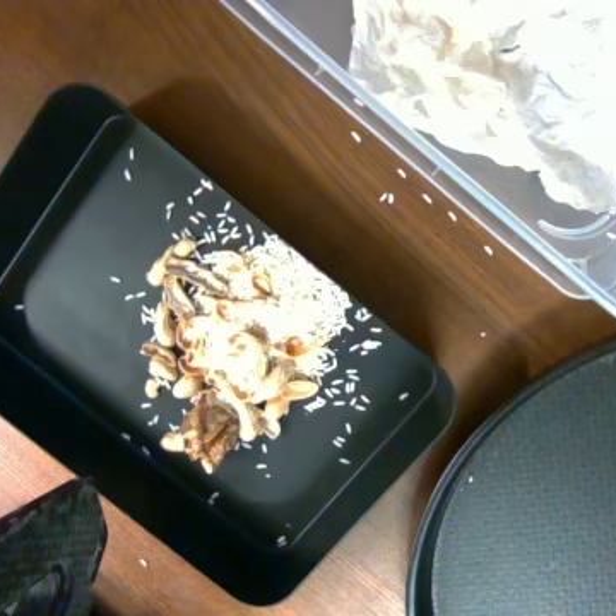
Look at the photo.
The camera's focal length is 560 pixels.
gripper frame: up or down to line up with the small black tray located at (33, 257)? down
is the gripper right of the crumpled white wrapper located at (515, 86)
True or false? False
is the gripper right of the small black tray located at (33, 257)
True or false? True
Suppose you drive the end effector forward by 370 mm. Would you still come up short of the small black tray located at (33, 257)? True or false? False
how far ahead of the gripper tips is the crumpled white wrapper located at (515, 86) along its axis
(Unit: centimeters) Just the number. 22.1
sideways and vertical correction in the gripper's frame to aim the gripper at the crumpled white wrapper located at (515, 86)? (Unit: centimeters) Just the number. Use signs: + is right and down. 6.7, -5.1
